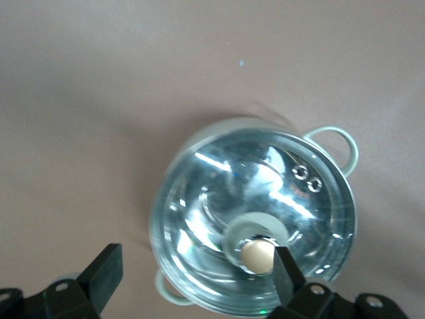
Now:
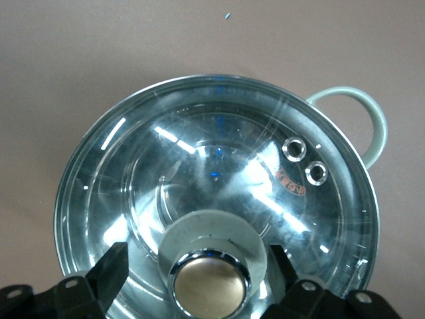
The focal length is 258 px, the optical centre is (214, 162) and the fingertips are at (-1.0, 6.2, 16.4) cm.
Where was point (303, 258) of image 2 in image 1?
[311, 237]
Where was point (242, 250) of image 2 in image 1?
[275, 233]
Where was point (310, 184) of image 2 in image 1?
[312, 191]
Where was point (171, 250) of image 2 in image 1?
[233, 237]
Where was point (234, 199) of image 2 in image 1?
[257, 199]
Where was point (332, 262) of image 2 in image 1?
[328, 236]
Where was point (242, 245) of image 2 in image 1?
[274, 231]
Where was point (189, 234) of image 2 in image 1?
[243, 228]
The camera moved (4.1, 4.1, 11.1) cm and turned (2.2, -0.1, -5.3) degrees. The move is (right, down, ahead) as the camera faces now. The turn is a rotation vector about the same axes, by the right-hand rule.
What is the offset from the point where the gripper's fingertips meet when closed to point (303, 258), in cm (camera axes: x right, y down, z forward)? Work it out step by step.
In image 1: (311, 237)
Lens distortion: small
With the camera's turn undone = (311, 237) rotated by (-2.2, 0.1, 5.3) degrees = (305, 257)
Shift in x = 305 − 303 = 2 px, too small to triangulate
Depth ≈ 22.8 cm
Right of the camera = (x − centre x) × depth ÷ focal length = (303 − 214) × 22.8 ÷ 258 = 7.9 cm
Down from the camera = (y − centre y) × depth ÷ focal length = (258 − 162) × 22.8 ÷ 258 = 8.5 cm
From the fingertips = (right, down, depth) − fingertips = (7.9, 8.5, 22.8) − (-1.0, 6.2, 16.4) = (8.9, 2.3, 6.4) cm
Is that point where the fingertips would close? no
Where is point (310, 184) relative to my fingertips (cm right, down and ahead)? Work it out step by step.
In image 1: (312, 191)
Lens distortion: small
With the camera's turn undone = (312, 191) rotated by (-2.2, 0.1, 5.3) degrees = (310, 210)
Shift in y = 210 − 184 = 26 px
Pixels from centre = 210 − 162 = 48 px
Depth = (focal length × move down − pixels from centre × move ahead) ÷ shift = (258 × 4.1 − 48 × 11.1) ÷ 26 = (1057.8 − 532.8) ÷ 26 = 525 ÷ 26 = 20.2 cm
Right of the camera = (x − centre x) × depth ÷ focal length = (310 − 214) × 20.2 ÷ 258 = 7.5 cm
Down from the camera = (y − centre y) × depth ÷ focal length = (184 − 162) × 20.2 ÷ 258 = 1.7 cm
From the fingertips = (right, down, depth) − fingertips = (7.5, 1.7, 20.2) − (-1.0, 6.2, 16.4) = (8.5, -4.5, 3.8) cm
Is that point where the fingertips would close? no
